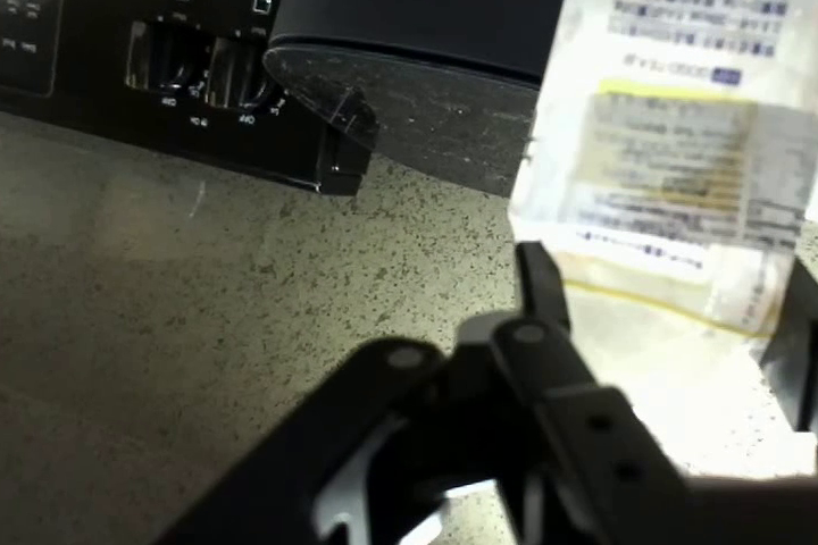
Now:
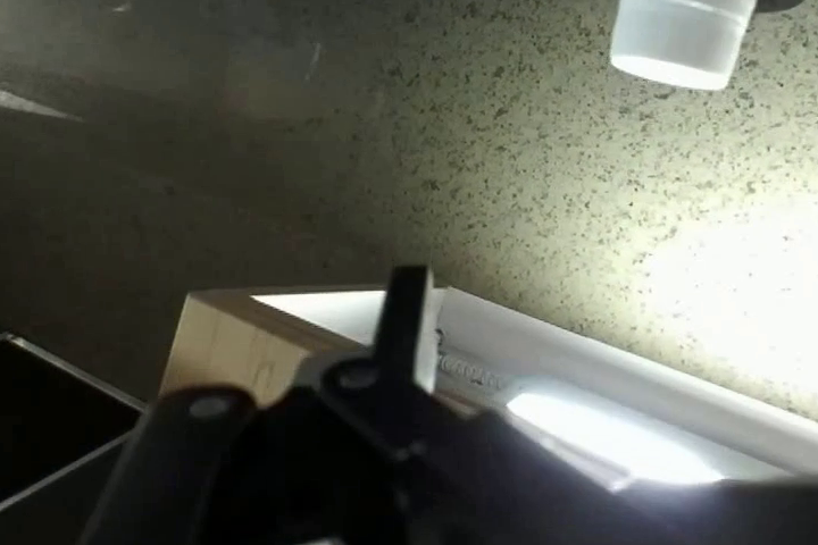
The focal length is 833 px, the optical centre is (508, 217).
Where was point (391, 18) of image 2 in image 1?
[264, 212]
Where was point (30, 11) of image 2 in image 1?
out of view
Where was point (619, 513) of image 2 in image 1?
on the gripper
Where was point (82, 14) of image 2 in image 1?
out of view
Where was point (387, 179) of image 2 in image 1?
[256, 390]
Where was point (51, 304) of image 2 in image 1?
out of view
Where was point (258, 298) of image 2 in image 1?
out of view
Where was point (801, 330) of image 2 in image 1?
out of view
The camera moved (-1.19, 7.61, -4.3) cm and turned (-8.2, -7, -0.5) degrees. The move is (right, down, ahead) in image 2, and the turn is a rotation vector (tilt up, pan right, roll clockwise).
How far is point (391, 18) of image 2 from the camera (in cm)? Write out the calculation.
Match in image 1: (264, 212)
Lens distortion: small
With the camera's turn undone = (264, 212) rotated by (8.2, 7, 0.5) degrees = (370, 92)
Shift in y = 92 − 18 = 74 px
Pixels from centre = 92 − 217 = -125 px
Depth = (focal length × move down − pixels from centre × move ahead) ÷ shift = (833 × 7.61 − (-125) × (-4.3)) ÷ 74 = (6339.13 − 537.5) ÷ 74 = 5801.63 ÷ 74 = 78.4 cm
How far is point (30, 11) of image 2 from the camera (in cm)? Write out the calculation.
Match in image 1: out of view, so can't triangulate
Depth by eye ≈ 98.3 cm
